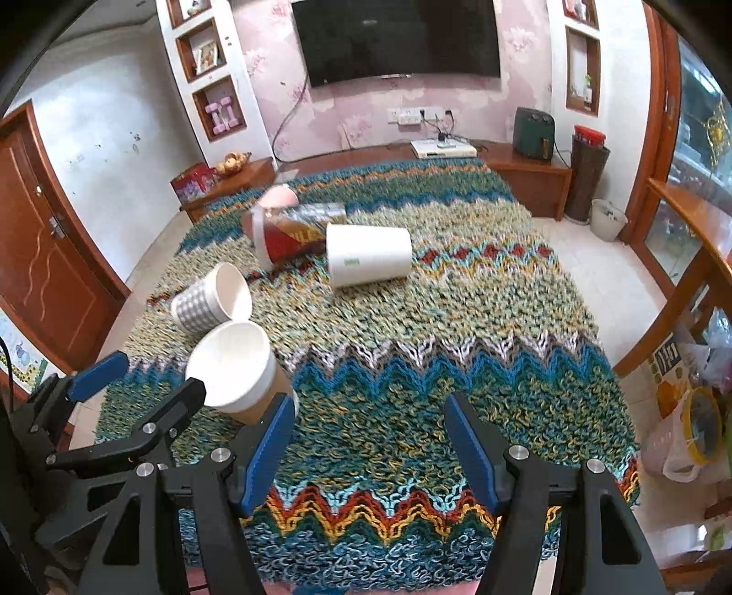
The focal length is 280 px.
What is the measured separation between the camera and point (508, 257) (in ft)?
1.015

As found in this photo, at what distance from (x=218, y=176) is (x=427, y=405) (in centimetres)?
165.7

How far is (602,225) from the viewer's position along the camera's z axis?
3.869 ft

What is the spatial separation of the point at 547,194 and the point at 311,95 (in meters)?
1.464

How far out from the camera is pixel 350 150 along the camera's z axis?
1479mm

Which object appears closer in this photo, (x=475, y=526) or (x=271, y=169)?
(x=475, y=526)

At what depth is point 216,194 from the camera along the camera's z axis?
118.6 centimetres

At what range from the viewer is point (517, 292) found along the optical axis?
0.274 metres

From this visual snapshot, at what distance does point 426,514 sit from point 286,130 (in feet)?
6.089

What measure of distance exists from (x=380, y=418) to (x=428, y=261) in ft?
0.633

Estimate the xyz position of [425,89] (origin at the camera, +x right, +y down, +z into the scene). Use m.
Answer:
(0.309, -1.316, 1.167)

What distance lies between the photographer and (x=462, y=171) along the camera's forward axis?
47.2 centimetres

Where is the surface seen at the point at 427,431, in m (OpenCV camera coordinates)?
(0.045, 0.085, 0.206)

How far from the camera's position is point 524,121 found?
1.064 m

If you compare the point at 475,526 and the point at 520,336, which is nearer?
the point at 475,526

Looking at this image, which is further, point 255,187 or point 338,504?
point 255,187

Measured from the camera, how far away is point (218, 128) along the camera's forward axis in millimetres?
1231
